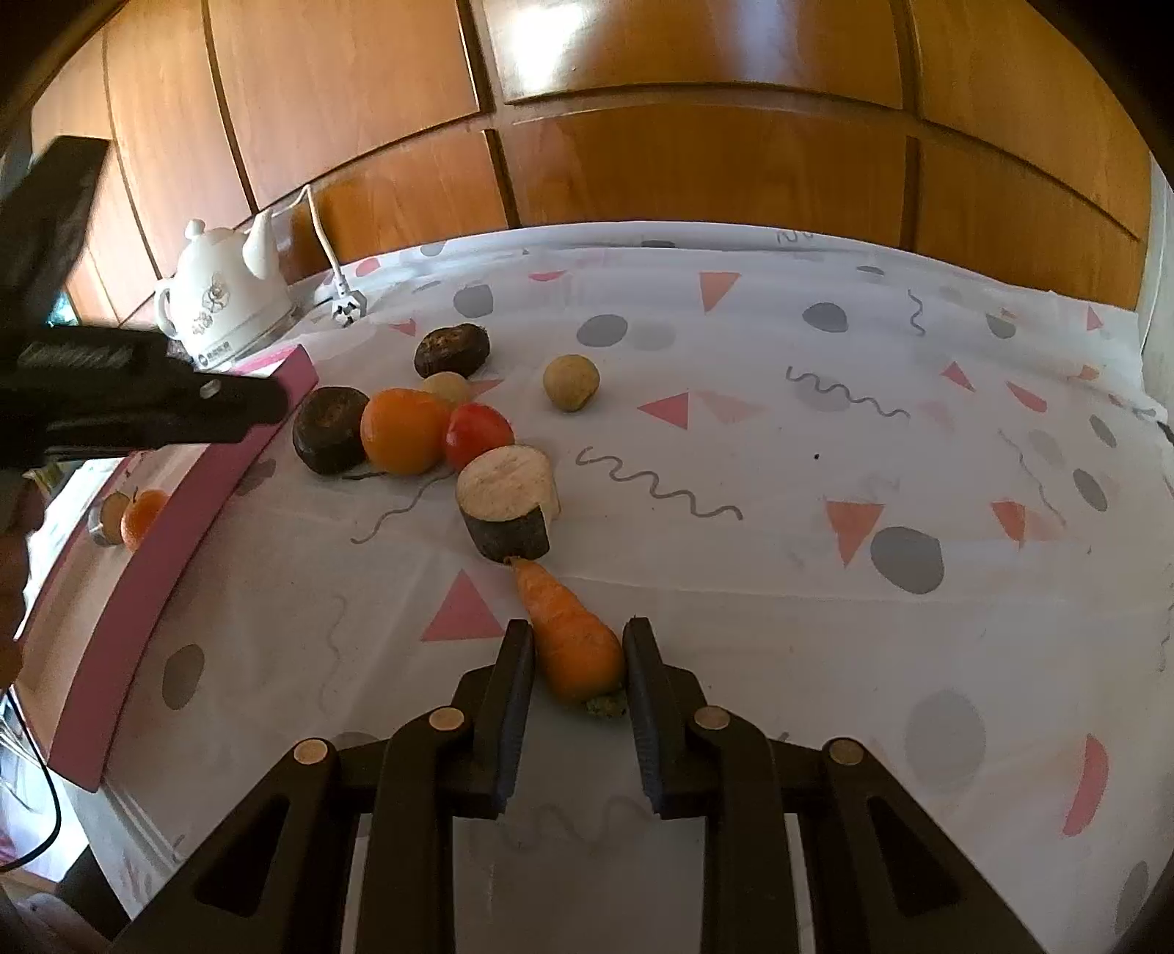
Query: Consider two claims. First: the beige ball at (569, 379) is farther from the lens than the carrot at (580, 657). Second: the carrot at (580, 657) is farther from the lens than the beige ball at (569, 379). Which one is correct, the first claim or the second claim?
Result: the first claim
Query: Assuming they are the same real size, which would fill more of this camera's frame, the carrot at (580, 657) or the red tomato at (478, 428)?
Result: the carrot
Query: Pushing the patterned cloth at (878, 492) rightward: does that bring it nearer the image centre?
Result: no
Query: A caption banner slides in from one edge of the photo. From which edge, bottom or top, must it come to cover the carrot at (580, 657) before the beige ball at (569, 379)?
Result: bottom
